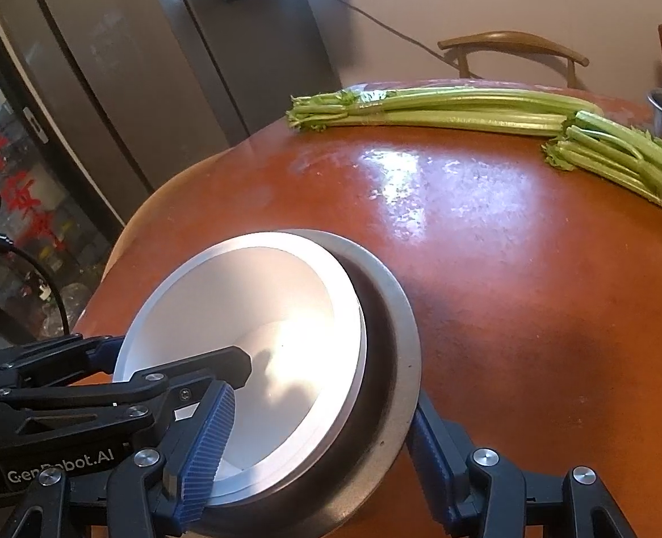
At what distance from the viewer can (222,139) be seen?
0.80 meters

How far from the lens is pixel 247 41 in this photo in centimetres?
79.2

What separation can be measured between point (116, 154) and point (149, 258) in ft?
3.14

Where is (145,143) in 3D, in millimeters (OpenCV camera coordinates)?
(-566, -399, 924)

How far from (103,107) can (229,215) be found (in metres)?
0.91

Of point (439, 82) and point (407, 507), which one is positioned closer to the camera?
point (407, 507)

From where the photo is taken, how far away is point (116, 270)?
383mm

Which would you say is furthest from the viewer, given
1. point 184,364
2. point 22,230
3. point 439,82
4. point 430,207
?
point 22,230

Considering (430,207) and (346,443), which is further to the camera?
(430,207)

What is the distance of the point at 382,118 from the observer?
41.6cm

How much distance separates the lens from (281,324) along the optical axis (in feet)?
0.52

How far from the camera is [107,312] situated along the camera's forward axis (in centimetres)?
32.7

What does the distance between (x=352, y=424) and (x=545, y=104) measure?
0.38m

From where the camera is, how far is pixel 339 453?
0.299 ft

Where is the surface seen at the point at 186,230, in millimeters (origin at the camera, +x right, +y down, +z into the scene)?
(-169, -47, 385)

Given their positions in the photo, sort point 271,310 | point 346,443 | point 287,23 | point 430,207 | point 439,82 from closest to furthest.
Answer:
point 346,443
point 271,310
point 430,207
point 439,82
point 287,23

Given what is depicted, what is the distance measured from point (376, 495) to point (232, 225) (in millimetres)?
294

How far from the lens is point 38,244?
1170mm

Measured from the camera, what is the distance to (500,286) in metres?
0.22

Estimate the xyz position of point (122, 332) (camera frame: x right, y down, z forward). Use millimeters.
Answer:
(-203, 59, 293)

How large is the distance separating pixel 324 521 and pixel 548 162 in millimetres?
358

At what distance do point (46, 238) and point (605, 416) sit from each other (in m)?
1.83

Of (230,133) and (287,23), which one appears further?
(287,23)
